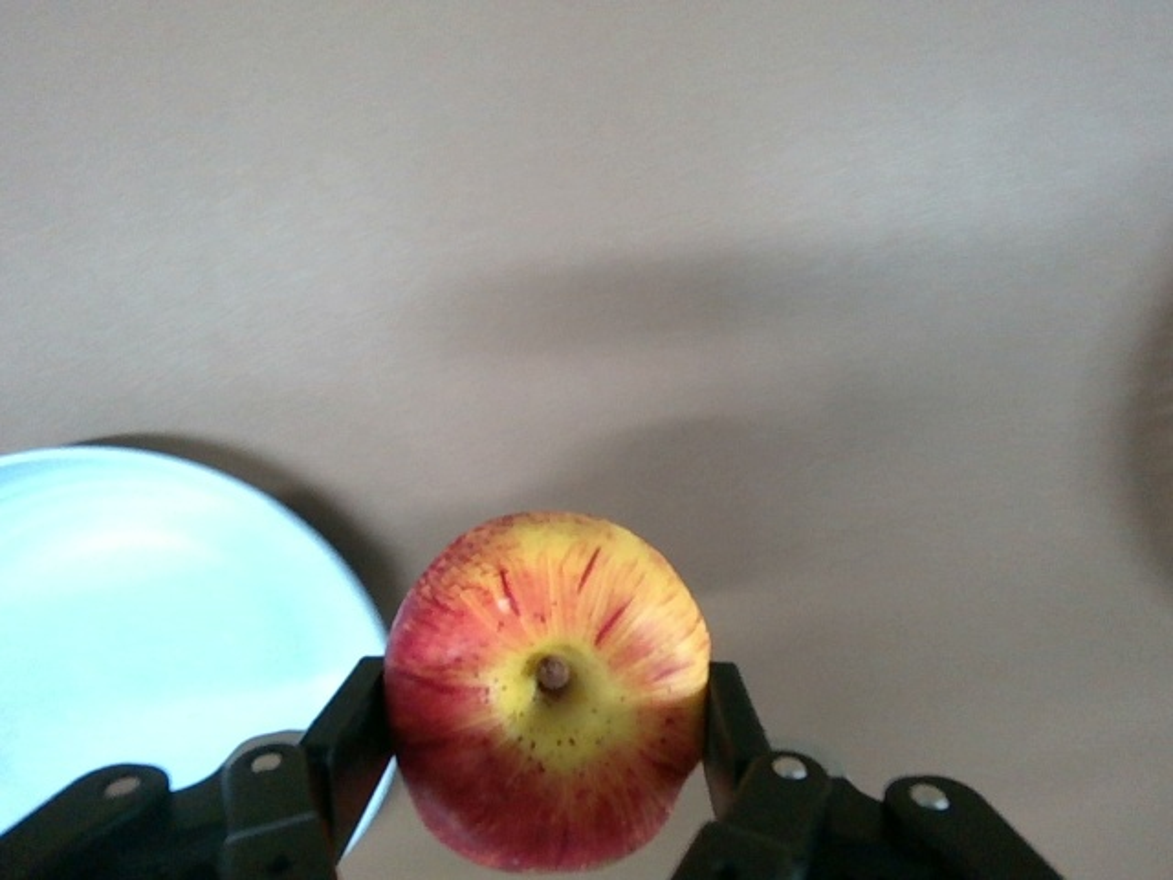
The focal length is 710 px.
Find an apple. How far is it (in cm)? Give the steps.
Pixel: (547, 677)
Edges: (385, 691), (704, 691)
Span in the image = 704 − 385 = 319 px
Physical span ≈ 6.3 cm
Distance = focal length × physical span / span in the image = 710 × 6.3 / 319 = 14.0 cm
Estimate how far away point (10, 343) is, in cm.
24.5
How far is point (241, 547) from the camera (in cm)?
26.3
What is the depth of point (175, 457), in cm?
26.0
